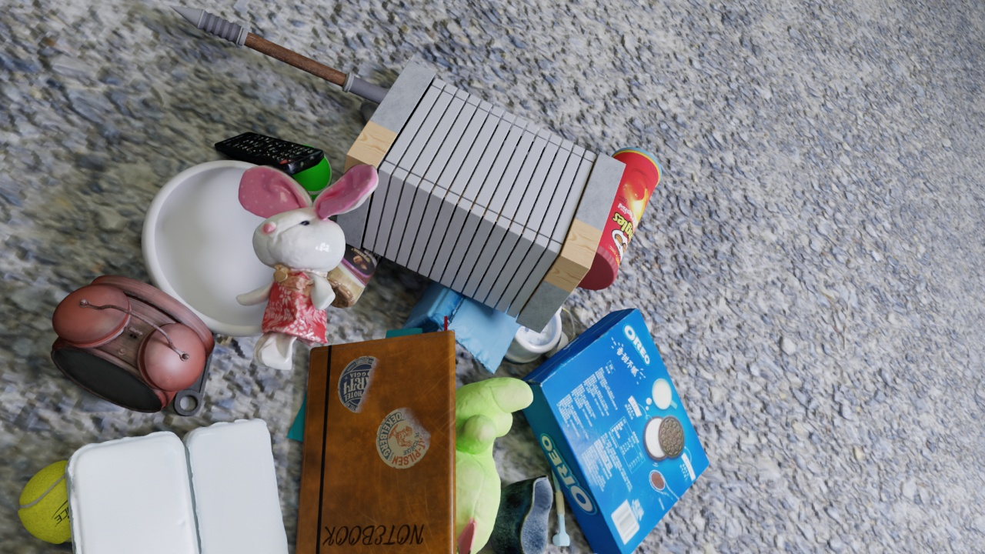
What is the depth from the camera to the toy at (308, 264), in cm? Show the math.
Opposite edges: (283, 172), (283, 369)
Real size parallel to the image plane ≈ 18.1 cm
Size in pixels = 369 - 172 = 197 px
Focal length ≈ 710 px
Distance from the camera = focal length × real size / size in pixels = 710 × 18.1 / 197 = 65.2 cm
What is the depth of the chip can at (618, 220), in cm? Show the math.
Opposite edges: (638, 148), (601, 289)
Real size parallel to the image plane ≈ 20.5 cm
Size in pixels = √((638 - 601)² + (289 - 148)²) = 146 px
Distance from the camera = focal length × real size / size in pixels = 710 × 20.5 / 146 = 99.7 cm
